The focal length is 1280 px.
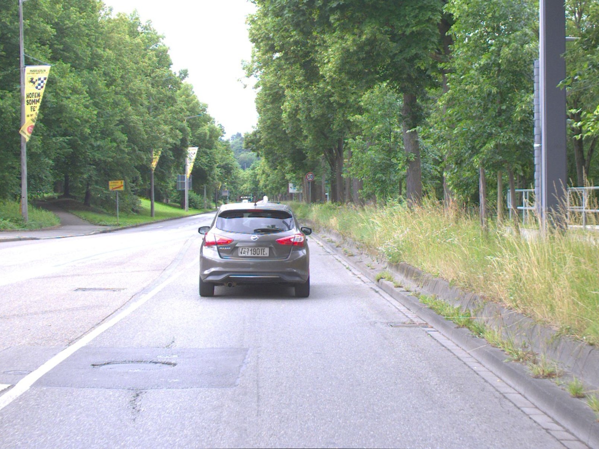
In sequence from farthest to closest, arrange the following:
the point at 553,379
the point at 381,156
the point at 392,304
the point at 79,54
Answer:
the point at 79,54 → the point at 381,156 → the point at 392,304 → the point at 553,379

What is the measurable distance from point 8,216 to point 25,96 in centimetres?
581

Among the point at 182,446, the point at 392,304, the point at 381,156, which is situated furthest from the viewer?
the point at 381,156

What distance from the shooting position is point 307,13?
3068 cm

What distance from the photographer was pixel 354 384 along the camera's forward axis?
10.9 m

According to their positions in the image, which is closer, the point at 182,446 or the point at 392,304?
the point at 182,446

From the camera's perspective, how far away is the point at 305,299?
2025cm

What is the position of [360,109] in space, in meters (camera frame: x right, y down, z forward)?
(2.56, -4.78, 53.81)

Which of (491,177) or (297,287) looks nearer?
(297,287)

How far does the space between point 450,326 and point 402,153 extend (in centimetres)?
3381

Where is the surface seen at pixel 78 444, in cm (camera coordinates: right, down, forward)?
(-139, 137, 805)

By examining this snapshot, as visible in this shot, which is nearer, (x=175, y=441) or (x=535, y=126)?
(x=175, y=441)

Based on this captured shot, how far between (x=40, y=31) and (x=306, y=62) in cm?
2705

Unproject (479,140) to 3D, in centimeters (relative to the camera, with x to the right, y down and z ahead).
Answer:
(354, -165, 2524)

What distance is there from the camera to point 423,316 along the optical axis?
17439mm

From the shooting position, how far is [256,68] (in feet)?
215

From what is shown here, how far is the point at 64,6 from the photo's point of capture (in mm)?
66632

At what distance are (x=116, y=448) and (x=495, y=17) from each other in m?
19.3

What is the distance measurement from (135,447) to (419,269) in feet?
50.3

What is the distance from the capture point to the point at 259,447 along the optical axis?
808cm

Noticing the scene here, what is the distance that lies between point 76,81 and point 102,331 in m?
50.8

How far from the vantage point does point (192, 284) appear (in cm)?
2362

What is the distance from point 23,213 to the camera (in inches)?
2411
